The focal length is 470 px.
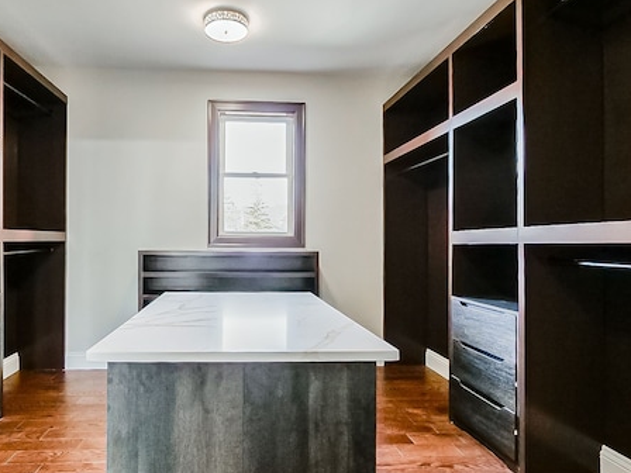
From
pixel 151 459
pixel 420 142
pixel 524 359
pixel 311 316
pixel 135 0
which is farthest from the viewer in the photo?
pixel 420 142

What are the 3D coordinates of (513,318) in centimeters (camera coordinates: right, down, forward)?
(87, 37, 219)

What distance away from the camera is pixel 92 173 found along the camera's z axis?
3.56 meters

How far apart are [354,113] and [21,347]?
3.24 m

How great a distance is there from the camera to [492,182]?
2.78 metres

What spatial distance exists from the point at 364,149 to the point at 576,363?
2.28 m

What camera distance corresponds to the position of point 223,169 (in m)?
3.76

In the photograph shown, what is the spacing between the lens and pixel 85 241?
3561 millimetres

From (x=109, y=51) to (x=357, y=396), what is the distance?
3.08 meters

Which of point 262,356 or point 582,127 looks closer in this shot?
point 262,356

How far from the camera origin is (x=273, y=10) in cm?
272

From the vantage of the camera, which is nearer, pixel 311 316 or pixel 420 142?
pixel 311 316

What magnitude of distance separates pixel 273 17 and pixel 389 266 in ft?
6.77

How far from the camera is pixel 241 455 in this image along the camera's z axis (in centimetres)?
120

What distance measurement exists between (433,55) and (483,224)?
1.43m

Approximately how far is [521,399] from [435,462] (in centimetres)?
49

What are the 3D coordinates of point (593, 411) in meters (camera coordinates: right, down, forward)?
(1.21, 0.77, 2.19)

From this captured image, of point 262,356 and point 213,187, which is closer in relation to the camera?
point 262,356

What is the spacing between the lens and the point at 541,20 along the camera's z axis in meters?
2.13

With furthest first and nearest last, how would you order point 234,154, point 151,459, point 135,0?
1. point 234,154
2. point 135,0
3. point 151,459

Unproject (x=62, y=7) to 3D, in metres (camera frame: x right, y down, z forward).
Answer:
(-1.45, -1.31, 2.57)

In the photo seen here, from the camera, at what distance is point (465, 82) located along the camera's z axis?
273cm

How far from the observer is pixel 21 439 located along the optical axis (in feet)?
7.51
